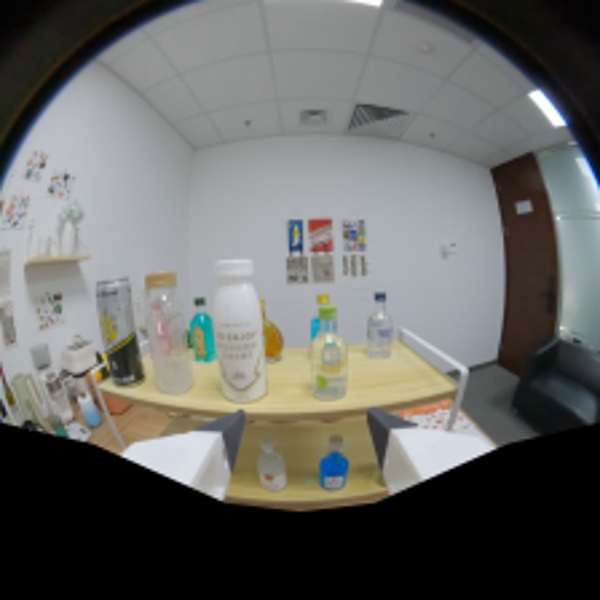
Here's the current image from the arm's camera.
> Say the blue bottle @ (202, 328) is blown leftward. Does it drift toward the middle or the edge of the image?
the edge
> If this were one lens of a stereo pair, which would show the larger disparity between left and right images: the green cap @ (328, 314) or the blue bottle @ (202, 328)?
the green cap
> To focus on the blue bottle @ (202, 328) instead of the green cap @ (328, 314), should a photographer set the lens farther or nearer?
farther
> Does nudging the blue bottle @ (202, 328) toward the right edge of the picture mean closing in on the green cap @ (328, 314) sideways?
yes
